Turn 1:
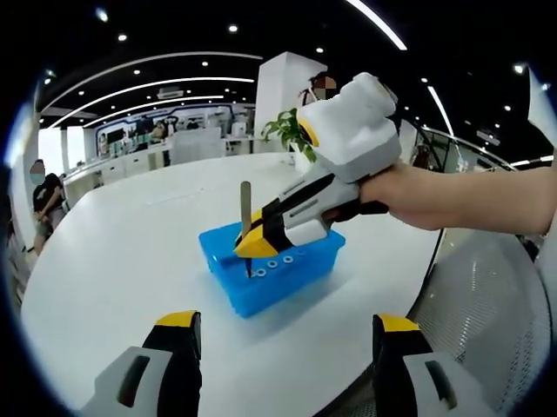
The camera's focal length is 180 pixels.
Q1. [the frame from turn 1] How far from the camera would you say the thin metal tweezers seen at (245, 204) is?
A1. around 16.6 cm

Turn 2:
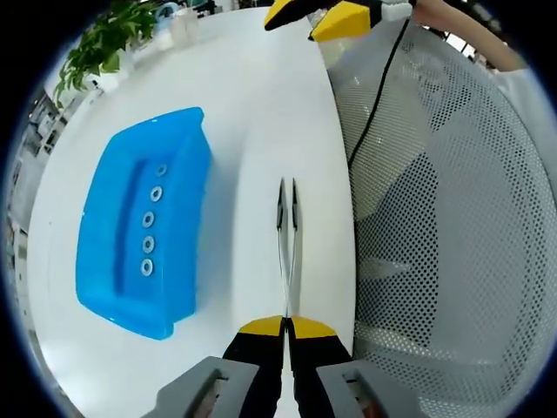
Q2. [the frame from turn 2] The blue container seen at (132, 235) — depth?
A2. around 13.5 cm

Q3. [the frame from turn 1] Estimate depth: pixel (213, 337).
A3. around 16.0 cm

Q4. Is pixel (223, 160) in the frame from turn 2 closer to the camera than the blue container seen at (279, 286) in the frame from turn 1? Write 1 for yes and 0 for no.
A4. 1

